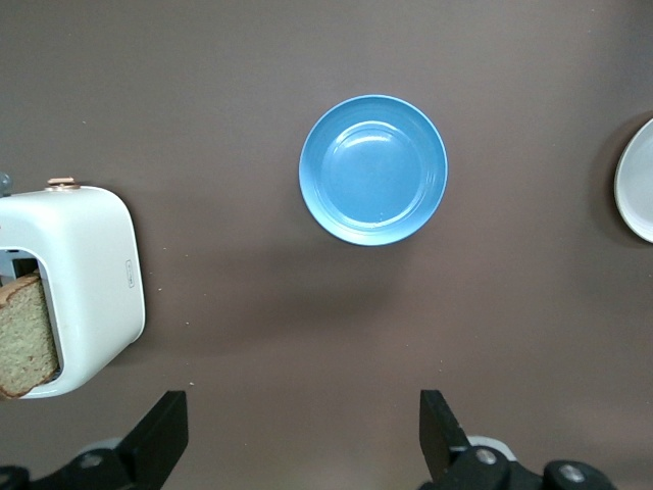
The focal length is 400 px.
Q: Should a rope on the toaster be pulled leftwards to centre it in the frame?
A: no
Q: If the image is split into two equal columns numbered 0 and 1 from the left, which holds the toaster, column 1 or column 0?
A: column 0
